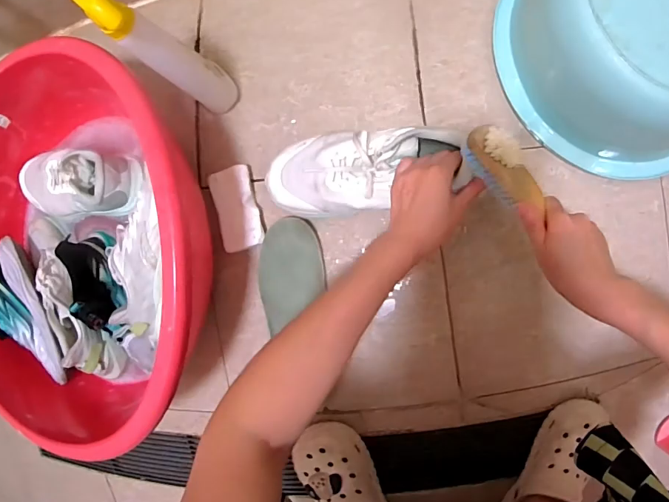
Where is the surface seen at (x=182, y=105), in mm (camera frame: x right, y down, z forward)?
(-229, -198, 616)

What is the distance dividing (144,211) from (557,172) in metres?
0.52

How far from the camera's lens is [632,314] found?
324 mm

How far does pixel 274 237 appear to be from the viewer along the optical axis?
0.59 m

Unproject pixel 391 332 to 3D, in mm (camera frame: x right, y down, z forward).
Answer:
(70, 107, 587)

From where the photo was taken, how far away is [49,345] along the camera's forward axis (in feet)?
1.89

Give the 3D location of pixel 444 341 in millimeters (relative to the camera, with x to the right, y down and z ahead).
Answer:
(136, 118, 567)

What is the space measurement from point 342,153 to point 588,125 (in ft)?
1.01

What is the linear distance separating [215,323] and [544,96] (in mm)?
541

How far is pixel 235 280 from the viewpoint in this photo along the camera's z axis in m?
0.62

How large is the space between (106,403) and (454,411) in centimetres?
52.0

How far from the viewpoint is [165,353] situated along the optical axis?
424 mm

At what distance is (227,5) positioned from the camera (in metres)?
0.60

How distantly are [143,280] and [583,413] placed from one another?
57.4 centimetres

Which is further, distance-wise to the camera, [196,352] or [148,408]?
[196,352]

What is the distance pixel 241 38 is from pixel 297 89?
4.91 inches

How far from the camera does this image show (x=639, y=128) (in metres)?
0.43

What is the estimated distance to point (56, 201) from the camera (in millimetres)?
609

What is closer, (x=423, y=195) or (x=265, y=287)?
(x=423, y=195)

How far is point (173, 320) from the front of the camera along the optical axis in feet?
1.39
